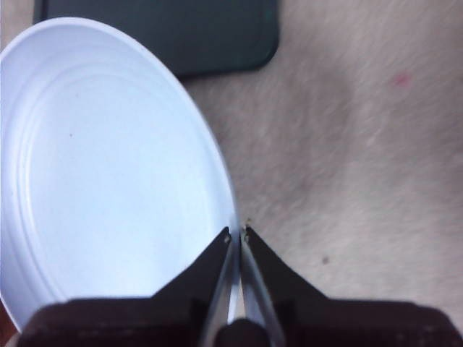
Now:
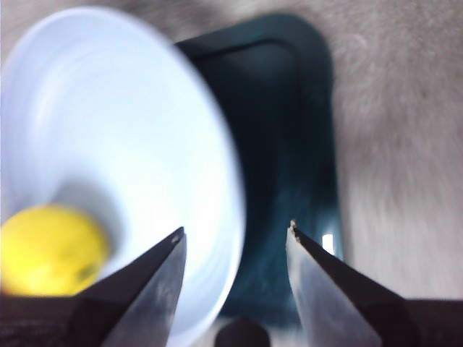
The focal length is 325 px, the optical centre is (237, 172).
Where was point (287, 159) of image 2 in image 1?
out of view
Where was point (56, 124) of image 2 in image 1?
out of view
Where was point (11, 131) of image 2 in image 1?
out of view
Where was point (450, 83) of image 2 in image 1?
out of view
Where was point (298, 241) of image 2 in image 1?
on the gripper
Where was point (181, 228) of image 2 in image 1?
on the gripper
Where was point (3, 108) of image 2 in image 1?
out of view
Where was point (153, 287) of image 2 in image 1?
on the gripper
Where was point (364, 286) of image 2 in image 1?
on the gripper
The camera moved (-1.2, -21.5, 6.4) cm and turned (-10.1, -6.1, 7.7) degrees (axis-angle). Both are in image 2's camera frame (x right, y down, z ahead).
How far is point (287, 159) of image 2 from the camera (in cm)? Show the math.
Match in image 1: out of view, so can't triangulate
Estimated depth ≈ 16.3 cm
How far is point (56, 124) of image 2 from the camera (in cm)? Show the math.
Match in image 1: out of view, so can't triangulate
Estimated depth ≈ 22.8 cm
